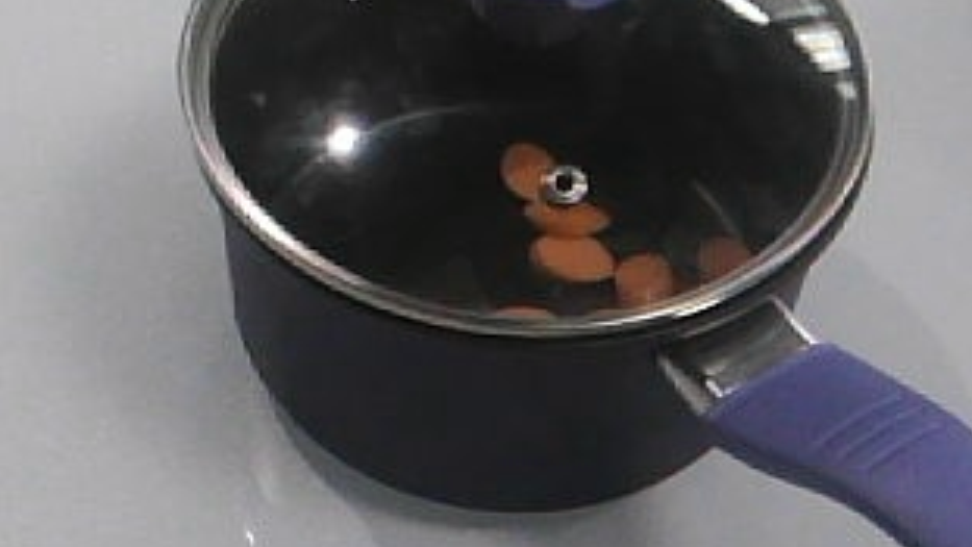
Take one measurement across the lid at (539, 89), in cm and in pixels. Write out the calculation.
Real size ≈ 17.0 cm
Endpoints: (204, 164), (848, 20)
Size in pixels = √((848 − 204)² + (164 − 20)²) = 660 px
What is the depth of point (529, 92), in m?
0.495
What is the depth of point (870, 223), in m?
0.485
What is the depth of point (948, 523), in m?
0.298
